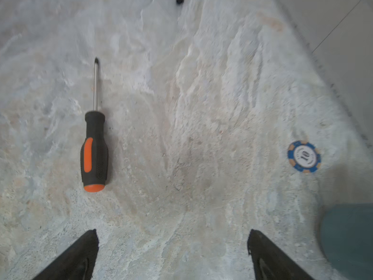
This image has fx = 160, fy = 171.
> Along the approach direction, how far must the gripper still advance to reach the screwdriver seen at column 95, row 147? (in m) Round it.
0.10 meters
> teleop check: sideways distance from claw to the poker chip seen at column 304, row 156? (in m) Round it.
Right 0.17 meters
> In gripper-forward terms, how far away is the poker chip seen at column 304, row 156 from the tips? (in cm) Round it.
12 centimeters
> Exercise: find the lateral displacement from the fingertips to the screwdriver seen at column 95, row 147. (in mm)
Left 96 millimeters
